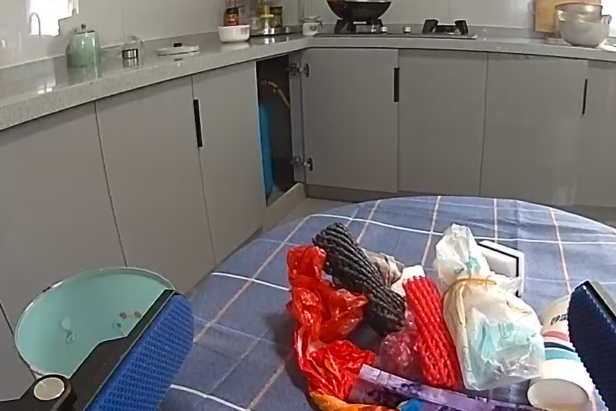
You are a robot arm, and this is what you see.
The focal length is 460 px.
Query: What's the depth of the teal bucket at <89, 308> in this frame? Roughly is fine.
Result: The depth is 20 inches.
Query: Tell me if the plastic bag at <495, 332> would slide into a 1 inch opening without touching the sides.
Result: No.
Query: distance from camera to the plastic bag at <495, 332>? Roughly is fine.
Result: Somewhere near 13 inches.
